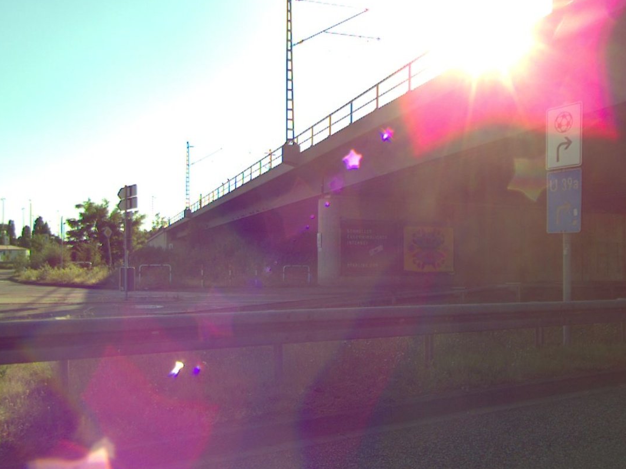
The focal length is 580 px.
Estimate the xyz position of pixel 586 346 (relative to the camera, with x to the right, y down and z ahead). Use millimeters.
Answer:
(3753, 1484, 8136)

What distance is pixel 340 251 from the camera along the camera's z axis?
101ft

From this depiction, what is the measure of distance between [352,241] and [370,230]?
129 cm

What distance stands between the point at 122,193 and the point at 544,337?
13.6 m

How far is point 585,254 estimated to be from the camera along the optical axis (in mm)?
39834

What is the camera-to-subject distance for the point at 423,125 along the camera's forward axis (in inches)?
886

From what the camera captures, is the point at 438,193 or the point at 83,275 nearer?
the point at 83,275

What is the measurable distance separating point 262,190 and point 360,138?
20.5 m

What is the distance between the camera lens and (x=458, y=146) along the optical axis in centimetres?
1985

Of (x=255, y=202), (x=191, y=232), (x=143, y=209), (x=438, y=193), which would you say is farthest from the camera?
(x=191, y=232)

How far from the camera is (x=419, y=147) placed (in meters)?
22.7

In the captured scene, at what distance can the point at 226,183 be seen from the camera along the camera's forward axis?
159 ft

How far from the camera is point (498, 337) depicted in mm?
8628

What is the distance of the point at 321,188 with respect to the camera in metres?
32.4

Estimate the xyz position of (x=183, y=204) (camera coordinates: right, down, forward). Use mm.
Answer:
(-15804, -3530, 70227)

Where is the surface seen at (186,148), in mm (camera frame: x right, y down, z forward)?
(-15546, -10113, 70445)

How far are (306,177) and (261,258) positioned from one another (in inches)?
225

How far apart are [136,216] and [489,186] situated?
1376 inches

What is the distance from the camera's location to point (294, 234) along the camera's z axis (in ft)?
251

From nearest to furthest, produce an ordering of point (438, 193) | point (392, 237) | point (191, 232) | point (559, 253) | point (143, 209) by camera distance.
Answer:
point (392, 237), point (438, 193), point (559, 253), point (143, 209), point (191, 232)

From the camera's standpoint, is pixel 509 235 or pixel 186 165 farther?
pixel 186 165

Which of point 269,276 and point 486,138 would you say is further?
point 269,276

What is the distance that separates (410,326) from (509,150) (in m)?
16.0
